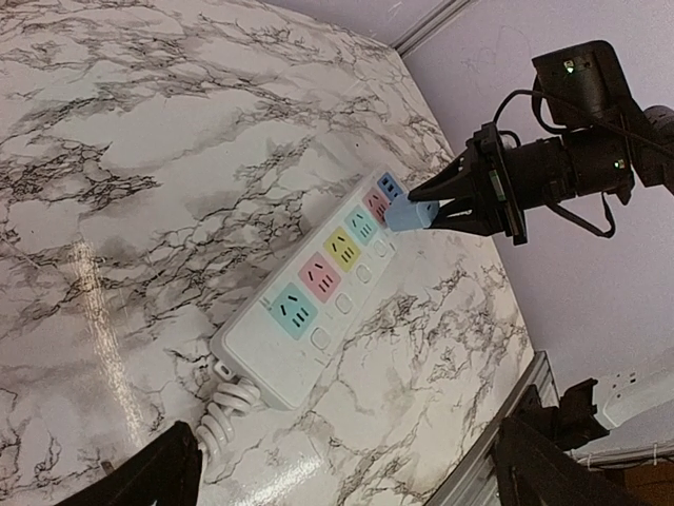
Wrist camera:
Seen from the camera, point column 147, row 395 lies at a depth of 204 mm.
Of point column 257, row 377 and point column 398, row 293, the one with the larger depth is point column 398, row 293.
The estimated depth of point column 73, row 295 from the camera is 192 mm.
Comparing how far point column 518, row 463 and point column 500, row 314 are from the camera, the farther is point column 500, row 314.
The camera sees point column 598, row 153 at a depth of 226 mm.
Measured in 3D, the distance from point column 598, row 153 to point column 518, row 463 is 258 mm.
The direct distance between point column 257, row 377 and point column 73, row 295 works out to 141 mm.
